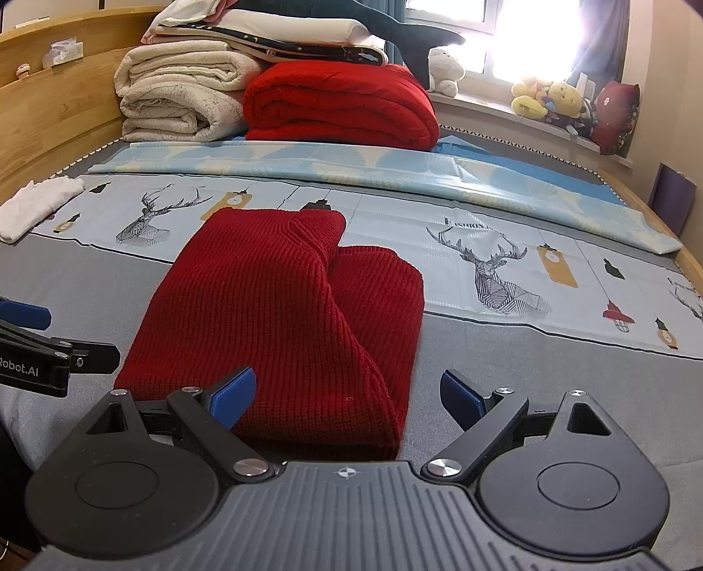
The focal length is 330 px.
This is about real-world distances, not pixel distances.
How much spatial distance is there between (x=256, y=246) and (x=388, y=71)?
821mm

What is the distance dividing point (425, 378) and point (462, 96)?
4.584 feet

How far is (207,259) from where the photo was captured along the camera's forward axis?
311mm

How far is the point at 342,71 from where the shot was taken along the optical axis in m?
0.762

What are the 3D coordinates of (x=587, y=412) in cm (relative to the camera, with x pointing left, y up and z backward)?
(-6.9, -3.3, -7.4)

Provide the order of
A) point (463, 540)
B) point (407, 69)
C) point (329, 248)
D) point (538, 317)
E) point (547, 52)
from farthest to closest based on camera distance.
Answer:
point (547, 52), point (407, 69), point (538, 317), point (329, 248), point (463, 540)

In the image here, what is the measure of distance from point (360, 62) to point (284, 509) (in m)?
1.069

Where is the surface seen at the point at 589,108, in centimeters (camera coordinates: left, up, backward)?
(-109.7, 87.1, -102.6)

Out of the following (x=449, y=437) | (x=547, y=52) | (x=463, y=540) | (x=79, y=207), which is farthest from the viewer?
(x=547, y=52)

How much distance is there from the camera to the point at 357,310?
11.38 inches

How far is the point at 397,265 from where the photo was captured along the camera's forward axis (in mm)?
358

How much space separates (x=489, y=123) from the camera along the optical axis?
45.82 inches

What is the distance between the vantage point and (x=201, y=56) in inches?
31.07

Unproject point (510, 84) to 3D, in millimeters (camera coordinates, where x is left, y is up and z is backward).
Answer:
(-983, 1310, -1535)

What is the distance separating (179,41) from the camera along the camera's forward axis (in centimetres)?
77.5

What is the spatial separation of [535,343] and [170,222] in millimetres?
621

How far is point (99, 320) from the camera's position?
13.68 inches

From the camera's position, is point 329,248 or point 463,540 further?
point 329,248

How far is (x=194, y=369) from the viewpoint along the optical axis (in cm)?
22.9

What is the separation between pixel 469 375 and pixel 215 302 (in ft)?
0.856

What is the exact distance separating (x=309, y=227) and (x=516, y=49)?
217.6 centimetres

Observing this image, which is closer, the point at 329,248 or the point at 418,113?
the point at 329,248

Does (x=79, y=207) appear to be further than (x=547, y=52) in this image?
No
